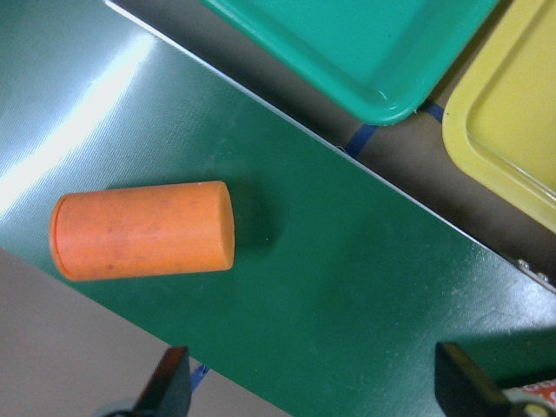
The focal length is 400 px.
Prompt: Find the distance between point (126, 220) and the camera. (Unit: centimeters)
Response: ~18.3 centimeters

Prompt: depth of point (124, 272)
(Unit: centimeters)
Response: ~18.9 centimeters

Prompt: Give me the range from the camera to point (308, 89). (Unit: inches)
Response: ~10.8 inches

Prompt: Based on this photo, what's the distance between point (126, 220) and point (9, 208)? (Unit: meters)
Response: ~0.092 meters

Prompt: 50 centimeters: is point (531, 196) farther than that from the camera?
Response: no

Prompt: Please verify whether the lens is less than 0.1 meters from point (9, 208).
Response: no

